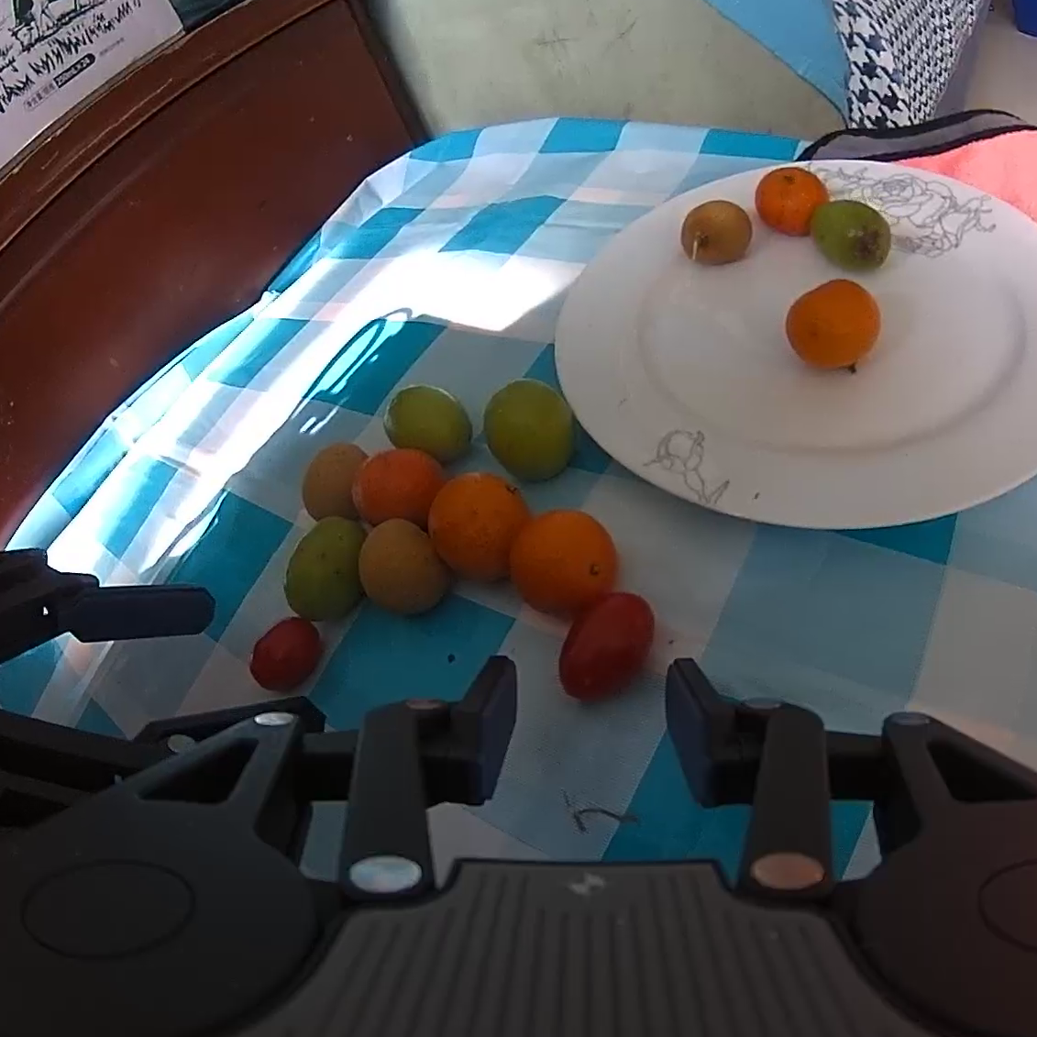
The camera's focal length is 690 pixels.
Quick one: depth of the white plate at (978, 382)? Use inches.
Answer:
about 7.5 inches
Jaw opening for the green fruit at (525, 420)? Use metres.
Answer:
about 0.029 metres
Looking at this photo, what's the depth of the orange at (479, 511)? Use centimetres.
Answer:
about 19.5 centimetres
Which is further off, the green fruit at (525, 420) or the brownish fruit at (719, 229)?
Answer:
the brownish fruit
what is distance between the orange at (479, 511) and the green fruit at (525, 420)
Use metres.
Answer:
about 0.035 metres
